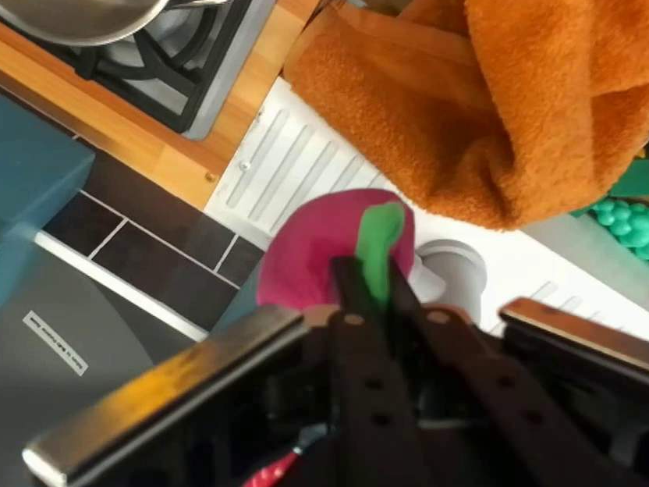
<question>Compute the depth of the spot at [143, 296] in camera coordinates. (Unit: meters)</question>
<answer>about 0.309 m</answer>
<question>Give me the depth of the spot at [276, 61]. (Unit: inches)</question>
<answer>about 12.7 in</answer>
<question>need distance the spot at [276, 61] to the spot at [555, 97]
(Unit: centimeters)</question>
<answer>about 14.8 cm</answer>
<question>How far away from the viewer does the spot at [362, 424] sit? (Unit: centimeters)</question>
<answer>about 8.7 cm</answer>
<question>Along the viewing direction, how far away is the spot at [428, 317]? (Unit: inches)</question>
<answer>about 5.1 in</answer>
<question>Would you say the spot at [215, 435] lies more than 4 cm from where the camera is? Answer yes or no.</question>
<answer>yes</answer>
